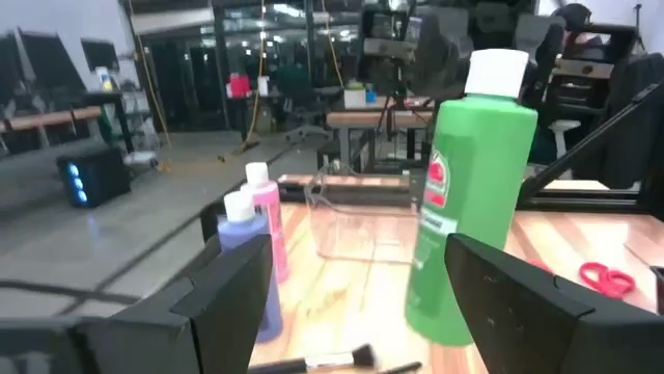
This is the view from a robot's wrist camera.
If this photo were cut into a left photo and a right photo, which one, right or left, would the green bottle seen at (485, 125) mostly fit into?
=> right
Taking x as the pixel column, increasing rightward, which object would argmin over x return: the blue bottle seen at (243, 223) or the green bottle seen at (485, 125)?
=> the blue bottle
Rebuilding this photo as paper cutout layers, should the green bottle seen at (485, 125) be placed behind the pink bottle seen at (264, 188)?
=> no
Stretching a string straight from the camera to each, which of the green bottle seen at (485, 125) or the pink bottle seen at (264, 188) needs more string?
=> the pink bottle
